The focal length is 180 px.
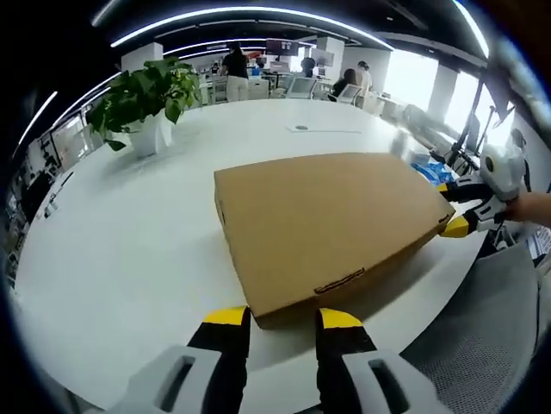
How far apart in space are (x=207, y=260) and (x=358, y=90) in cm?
327.4

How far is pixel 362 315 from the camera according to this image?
0.179 m

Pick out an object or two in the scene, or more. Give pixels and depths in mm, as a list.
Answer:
- white bench [129,250]: 207 mm

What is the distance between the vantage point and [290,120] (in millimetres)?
592

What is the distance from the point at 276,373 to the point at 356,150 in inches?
20.96

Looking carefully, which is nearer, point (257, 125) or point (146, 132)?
point (146, 132)

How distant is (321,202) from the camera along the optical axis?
15.3cm

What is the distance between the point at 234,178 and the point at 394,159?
0.236m

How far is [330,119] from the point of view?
65.5cm

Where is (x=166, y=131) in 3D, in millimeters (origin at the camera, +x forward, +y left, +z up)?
(412, 358, 284)

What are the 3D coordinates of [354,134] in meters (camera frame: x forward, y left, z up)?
(0.553, -0.249, 0.319)

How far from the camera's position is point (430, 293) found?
191 millimetres

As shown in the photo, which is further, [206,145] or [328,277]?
[206,145]

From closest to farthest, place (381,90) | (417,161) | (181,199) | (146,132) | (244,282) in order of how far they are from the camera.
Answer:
1. (244,282)
2. (181,199)
3. (146,132)
4. (417,161)
5. (381,90)

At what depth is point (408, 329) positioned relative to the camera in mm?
161

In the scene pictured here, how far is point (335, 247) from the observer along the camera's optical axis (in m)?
0.125

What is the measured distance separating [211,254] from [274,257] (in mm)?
136

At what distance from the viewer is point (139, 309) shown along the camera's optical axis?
156 mm
